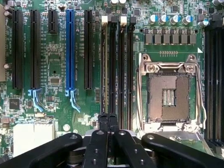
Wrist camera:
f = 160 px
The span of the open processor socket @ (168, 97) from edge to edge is 7.7cm.
